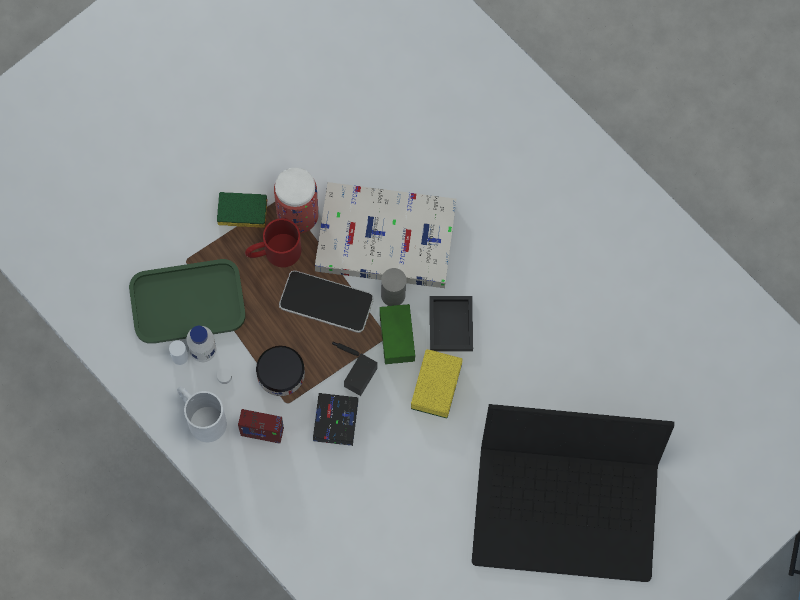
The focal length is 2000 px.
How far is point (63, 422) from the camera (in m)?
4.310
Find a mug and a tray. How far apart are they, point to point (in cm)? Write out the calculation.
Mug: pixel (279, 243), depth ≈ 360.8 cm
Tray: pixel (451, 323), depth ≈ 357.1 cm
Gap in the image plane ≈ 34.2 cm
Depth gap = 360.8 − 357.1 = 3.7 cm
Total distance = √(gap in the image plane² + depth gap²) = √(34.2² + 3.7²) = 34.4 cm
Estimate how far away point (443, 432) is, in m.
3.514
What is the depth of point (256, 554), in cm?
344.4
